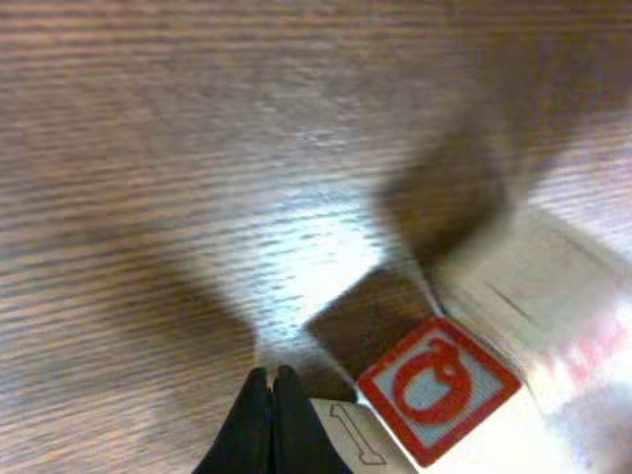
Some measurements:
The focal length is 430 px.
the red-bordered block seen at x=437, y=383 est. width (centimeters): 3
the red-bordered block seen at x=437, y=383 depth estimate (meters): 0.10
